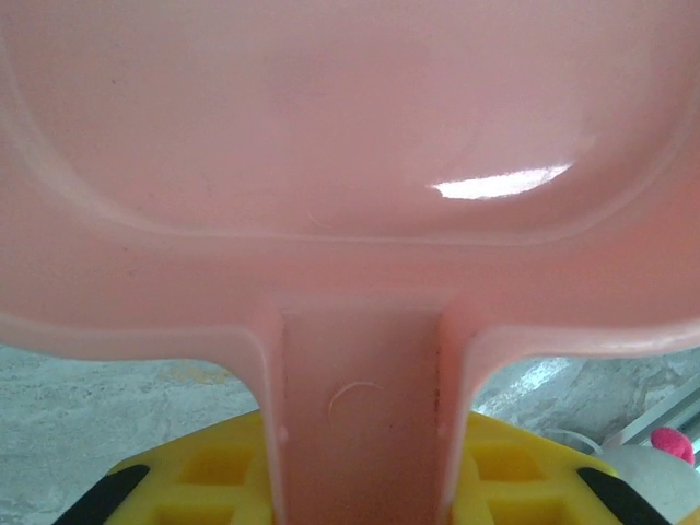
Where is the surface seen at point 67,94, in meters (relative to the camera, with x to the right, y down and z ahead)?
(-0.051, -0.030, 0.075)

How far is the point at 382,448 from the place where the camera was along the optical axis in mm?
62

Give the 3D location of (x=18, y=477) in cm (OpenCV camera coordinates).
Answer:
(-21.5, 13.7, 27.1)

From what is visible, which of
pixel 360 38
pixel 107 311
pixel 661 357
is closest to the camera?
pixel 107 311

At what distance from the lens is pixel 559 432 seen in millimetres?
330

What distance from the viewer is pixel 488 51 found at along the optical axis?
2.93 inches

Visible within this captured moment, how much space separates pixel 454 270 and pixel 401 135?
28mm

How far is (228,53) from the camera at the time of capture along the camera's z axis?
0.244 feet

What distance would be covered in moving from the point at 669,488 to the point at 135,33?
1.170ft

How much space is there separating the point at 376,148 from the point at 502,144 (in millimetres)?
23

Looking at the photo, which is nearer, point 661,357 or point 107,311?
point 107,311

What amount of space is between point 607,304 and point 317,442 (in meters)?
0.044

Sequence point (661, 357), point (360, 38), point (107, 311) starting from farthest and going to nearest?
point (661, 357) → point (360, 38) → point (107, 311)

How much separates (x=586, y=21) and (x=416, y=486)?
0.081 m

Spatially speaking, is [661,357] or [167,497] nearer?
[167,497]

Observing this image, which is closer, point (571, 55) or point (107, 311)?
point (107, 311)

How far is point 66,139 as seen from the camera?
0.077 m

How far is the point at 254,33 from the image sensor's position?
0.073 meters

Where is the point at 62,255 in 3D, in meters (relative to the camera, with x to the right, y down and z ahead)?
(-0.046, -0.001, 0.066)

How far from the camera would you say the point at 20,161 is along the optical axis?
0.074 m

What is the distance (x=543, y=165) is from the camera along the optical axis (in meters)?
0.079

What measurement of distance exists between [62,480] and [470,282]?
0.327 metres

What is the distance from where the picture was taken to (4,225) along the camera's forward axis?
65 mm
